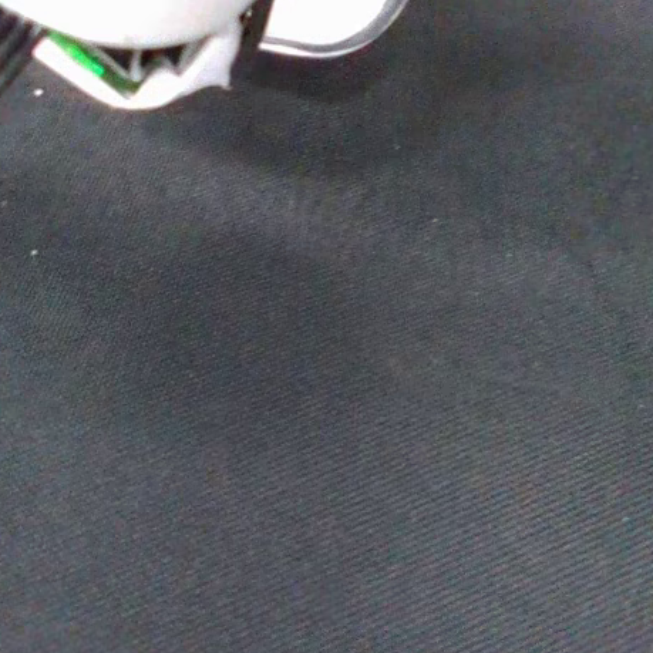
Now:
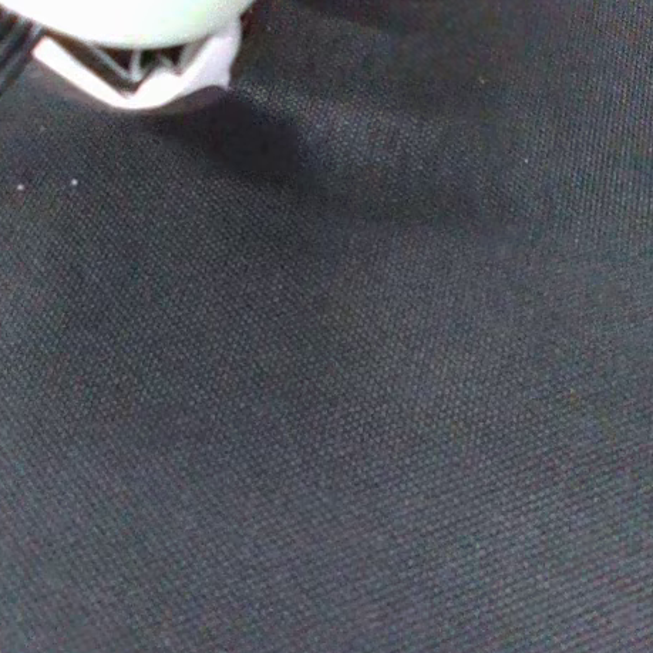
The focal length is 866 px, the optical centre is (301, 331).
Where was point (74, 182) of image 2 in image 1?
[34, 252]
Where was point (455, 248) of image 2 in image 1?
[366, 298]
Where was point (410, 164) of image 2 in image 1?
[327, 223]
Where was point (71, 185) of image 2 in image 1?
[31, 254]
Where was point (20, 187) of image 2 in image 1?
out of view
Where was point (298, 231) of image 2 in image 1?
[229, 288]
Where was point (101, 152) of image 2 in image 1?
[56, 224]
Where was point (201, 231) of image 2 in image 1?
[144, 292]
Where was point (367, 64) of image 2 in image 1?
[290, 133]
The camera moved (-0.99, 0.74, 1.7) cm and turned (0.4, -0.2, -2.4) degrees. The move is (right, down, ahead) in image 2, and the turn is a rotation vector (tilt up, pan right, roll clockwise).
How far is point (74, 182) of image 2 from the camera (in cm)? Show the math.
In image 1: (34, 252)
Lens distortion: small
With the camera's turn undone = (34, 252) rotated by (-0.4, 0.2, 2.4) degrees = (41, 247)
Disparity in y = 247 - 182 = 65 px
Pixels from centre = 247 - 331 = -84 px
Depth = (focal length · move down - pixels from centre · move ahead) / disparity = (866 · 0.74 - (-84) · 1.7) / 65 = (640.84 - (-142.8)) / 65 = 783.64 / 65 = 12.1 cm
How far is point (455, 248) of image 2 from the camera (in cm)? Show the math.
In image 1: (366, 298)
Lens distortion: small
With the camera's turn undone = (366, 298) rotated by (-0.4, 0.2, 2.4) degrees = (370, 307)
Disparity in x = 370 - 455 = -85 px
Pixels from centre = 370 - 301 = 69 px
Depth = (focal length · move right - pixels from centre · move ahead) / disparity = (866 · (-0.99) - 69 · 1.7) / (-85) = (-857.34 - 117.3) / (-85) = -974.64 / (-85) = 11.5 cm
